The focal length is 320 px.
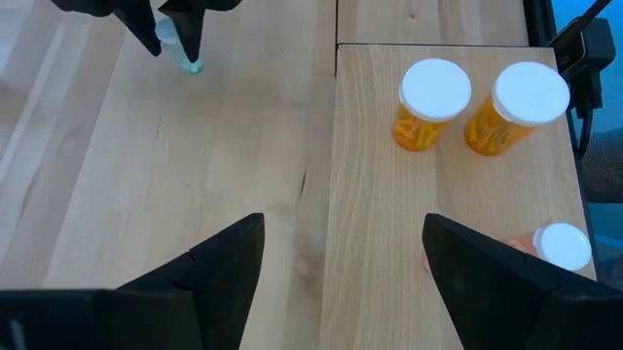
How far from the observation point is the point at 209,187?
0.316 m

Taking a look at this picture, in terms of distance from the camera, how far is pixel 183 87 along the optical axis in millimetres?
356

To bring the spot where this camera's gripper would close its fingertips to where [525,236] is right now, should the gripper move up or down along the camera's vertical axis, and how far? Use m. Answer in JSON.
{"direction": "down", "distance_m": 0.019}

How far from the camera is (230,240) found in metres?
0.083

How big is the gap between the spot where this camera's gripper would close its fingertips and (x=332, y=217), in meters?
0.145

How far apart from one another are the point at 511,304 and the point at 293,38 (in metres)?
0.363

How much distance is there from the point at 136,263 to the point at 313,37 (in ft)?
1.002

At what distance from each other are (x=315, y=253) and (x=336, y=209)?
5.7 cm

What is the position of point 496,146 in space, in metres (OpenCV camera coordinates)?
(0.141, -0.024, 0.241)

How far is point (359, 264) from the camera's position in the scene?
24.0 centimetres

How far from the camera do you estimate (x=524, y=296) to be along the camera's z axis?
0.200 ft

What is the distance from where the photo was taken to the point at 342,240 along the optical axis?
0.247m

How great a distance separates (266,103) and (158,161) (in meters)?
0.129

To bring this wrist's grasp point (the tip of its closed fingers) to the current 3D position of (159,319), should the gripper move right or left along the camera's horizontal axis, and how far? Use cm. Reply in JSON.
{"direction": "left", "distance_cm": 3.5}

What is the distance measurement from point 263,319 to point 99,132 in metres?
0.269

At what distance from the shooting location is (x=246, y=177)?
31.7 centimetres

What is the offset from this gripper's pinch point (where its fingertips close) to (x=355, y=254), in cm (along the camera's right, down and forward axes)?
(2.2, 4.0, 13.3)

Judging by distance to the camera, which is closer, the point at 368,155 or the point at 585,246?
the point at 585,246

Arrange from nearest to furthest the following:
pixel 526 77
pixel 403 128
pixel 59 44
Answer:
1. pixel 526 77
2. pixel 403 128
3. pixel 59 44

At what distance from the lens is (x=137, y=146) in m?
0.337

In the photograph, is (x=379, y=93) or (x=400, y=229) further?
(x=379, y=93)

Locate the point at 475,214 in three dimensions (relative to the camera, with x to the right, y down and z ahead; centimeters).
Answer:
(12.6, 2.9, 24.6)

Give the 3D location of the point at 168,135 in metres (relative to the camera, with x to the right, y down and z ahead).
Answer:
(-0.157, -0.046, 0.338)

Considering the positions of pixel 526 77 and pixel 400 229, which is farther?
pixel 400 229

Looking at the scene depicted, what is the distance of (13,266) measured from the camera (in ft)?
0.998

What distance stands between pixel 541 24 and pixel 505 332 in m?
0.402

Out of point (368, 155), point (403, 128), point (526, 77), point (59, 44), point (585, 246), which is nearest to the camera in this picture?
point (585, 246)
